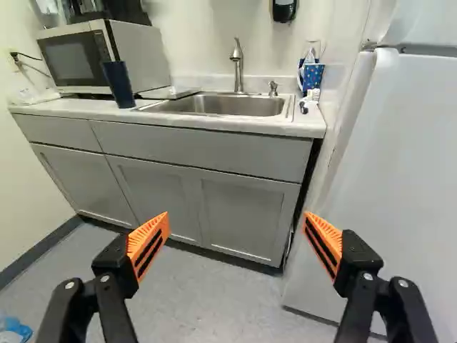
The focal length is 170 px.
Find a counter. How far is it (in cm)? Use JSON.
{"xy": [68, 107], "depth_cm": 75.2}
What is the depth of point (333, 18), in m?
0.67
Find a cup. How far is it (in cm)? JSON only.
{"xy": [119, 86], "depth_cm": 64.1}
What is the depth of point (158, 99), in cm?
83.5
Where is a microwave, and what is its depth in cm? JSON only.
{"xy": [103, 58], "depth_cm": 71.8}
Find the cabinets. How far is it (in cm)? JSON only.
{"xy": [158, 194], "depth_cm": 81.1}
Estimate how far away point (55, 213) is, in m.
1.08
